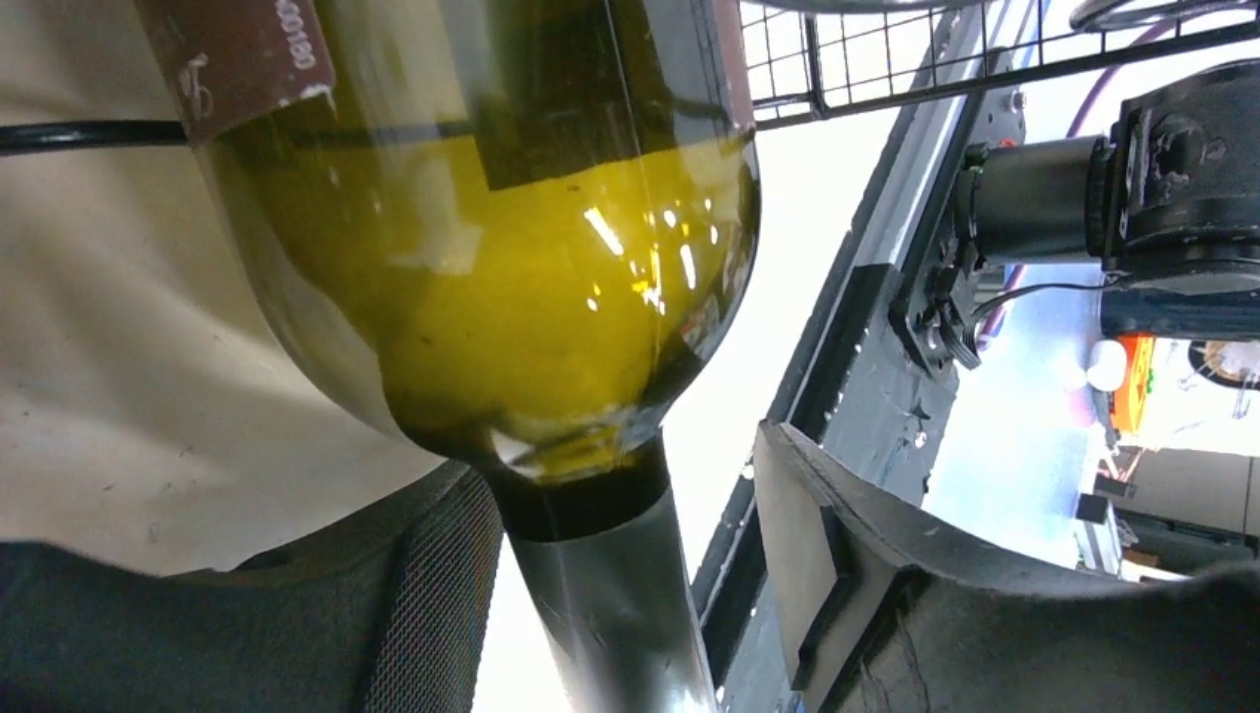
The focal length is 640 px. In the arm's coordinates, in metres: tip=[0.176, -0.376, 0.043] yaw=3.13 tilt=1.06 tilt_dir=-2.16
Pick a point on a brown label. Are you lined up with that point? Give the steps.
Brown label: pixel (242, 51)
Where the gripper would land, going straight down: (560, 425)
Offset right in the image ~ -0.088 m
Offset up in the image ~ 0.052 m
Image right, in the arm's axes = (cos(yaw), sin(yaw)) = (cos(3.13), sin(3.13)) = (-1.000, 0.012)
Image up, in the arm's axes = (-sin(yaw), cos(yaw)) = (-0.012, -1.000)
Move = offset right * image right + offset up * image up = -0.088 * (-1.000, 0.012) + 0.052 * (-0.012, -1.000) = (0.087, -0.053) m
New position = tip + move = (0.176, -0.376) + (0.087, -0.053) = (0.263, -0.429) m
Length of the move = sqrt(0.087**2 + (-0.053)**2) = 0.102 m
Lined up (within 0.02 m)? 0.102 >= 0.02, so no
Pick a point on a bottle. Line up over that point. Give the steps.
Bottle: pixel (479, 159)
Where the gripper would land, going straight down: (560, 425)
Offset right in the image ~ -0.069 m
Offset up in the image ~ 0.043 m
Image right, in the arm's axes = (cos(yaw), sin(yaw)) = (cos(3.13), sin(3.13)) = (-1.000, 0.012)
Image up, in the arm's axes = (-sin(yaw), cos(yaw)) = (-0.012, -1.000)
Move = offset right * image right + offset up * image up = -0.069 * (-1.000, 0.012) + 0.043 * (-0.012, -1.000) = (0.068, -0.044) m
New position = tip + move = (0.176, -0.376) + (0.068, -0.044) = (0.244, -0.420) m
Length of the move = sqrt(0.068**2 + (-0.044)**2) = 0.081 m
Lined up before moving (within 0.02 m)? 0.081 >= 0.02, so no
